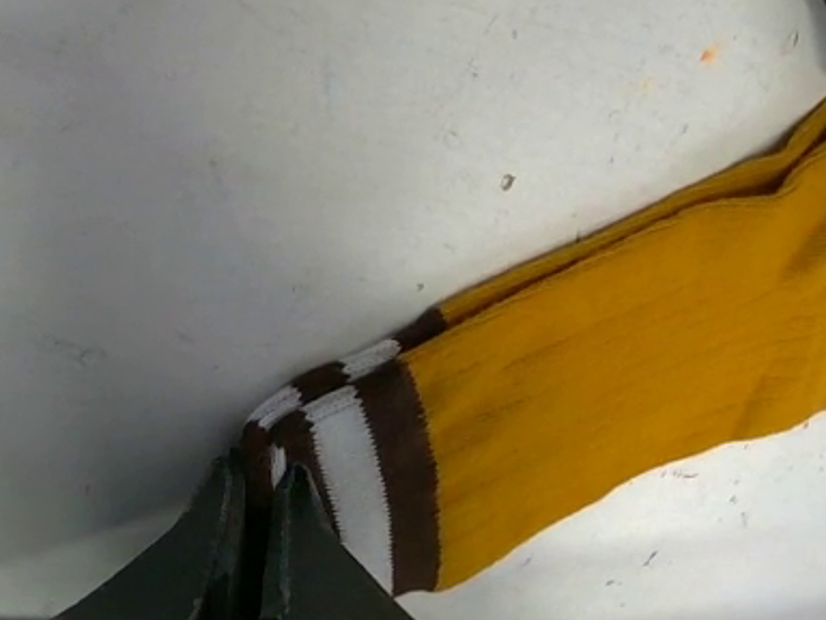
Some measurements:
Which direction and how far sideways to align the fingertips with the sock at pixel (814, 278) in inches? Roughly is fine. right by 5 inches
The sock at pixel (814, 278): still ahead of the fingertips after they advance 1.1 inches in the direction they face? (yes/no) yes
